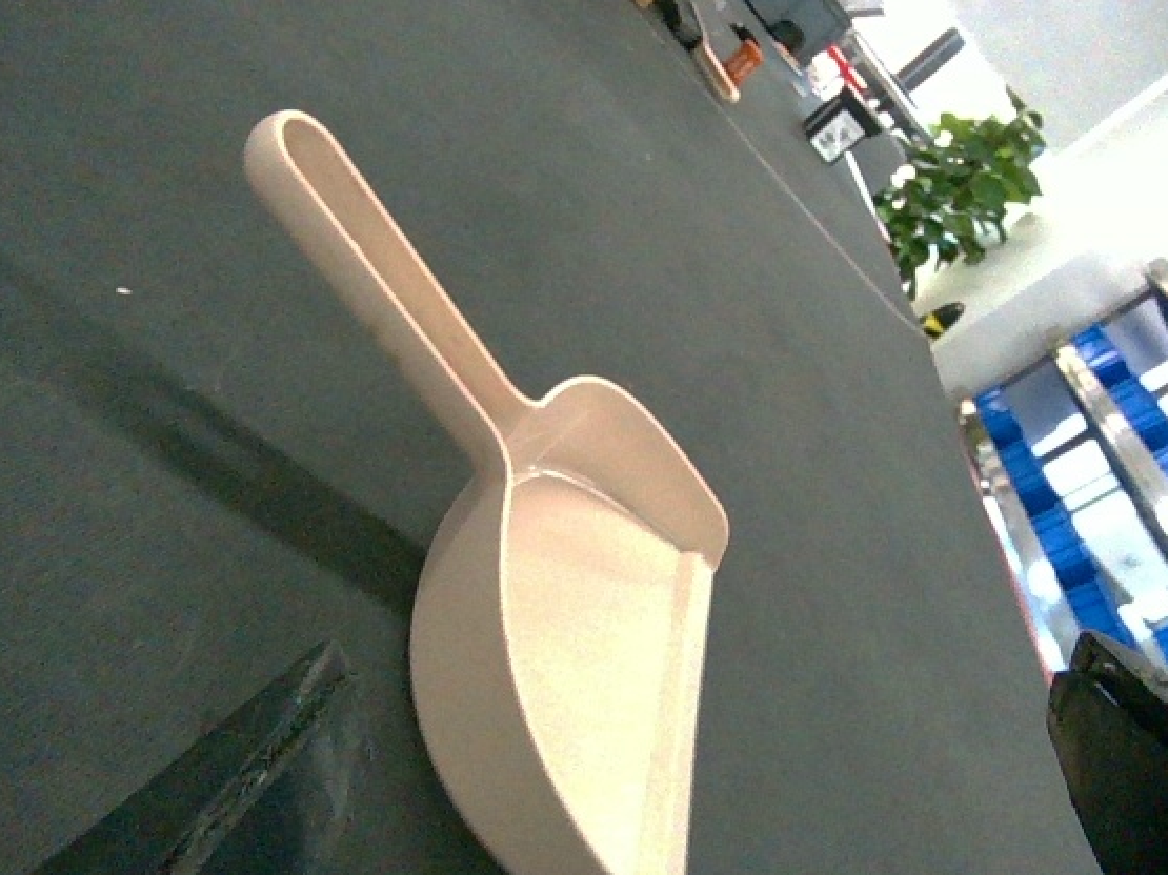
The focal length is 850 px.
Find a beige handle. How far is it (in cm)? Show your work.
Pixel: (306, 177)
Opposite edges: (260, 122), (508, 432)
Size in pixels = sqrt((508 - 260)^2 + (432 - 122)^2) = 397 px
Real size ≈ 12.1 cm
Depth = focal length * real size / size in pixels = 850 * 12.1 / 397 = 25.9 cm
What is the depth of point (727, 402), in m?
0.657
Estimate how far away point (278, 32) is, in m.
0.457
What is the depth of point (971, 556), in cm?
94.0
